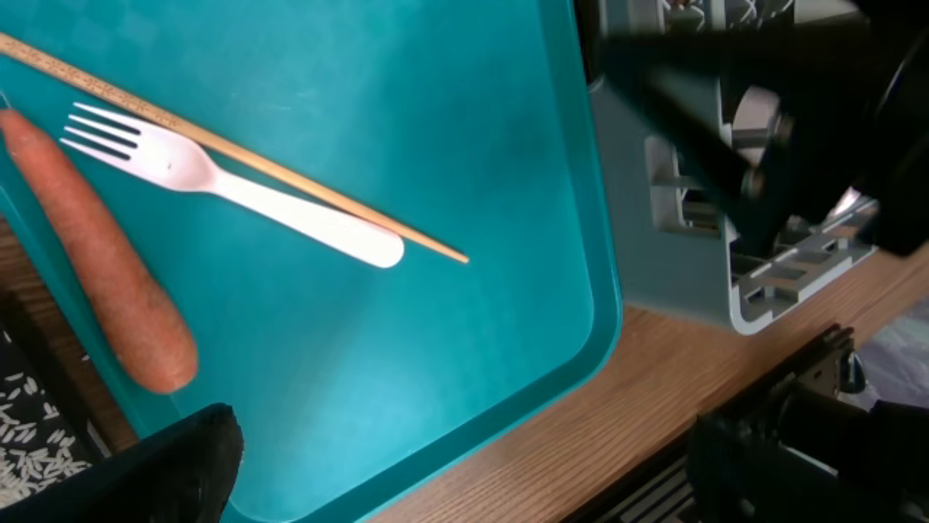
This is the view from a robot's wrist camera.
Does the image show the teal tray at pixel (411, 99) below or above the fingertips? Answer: Above
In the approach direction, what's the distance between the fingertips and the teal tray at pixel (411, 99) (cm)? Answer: 20.9 cm
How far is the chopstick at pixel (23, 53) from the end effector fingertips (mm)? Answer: 228 mm
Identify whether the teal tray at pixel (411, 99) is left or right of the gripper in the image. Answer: Left
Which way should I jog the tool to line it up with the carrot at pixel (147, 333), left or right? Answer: Left
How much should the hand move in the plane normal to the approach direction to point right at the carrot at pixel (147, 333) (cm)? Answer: 13.9 cm left, 4.5 cm down
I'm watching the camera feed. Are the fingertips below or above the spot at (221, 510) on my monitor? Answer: Above
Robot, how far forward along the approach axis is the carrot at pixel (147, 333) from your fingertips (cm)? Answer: 9.9 cm
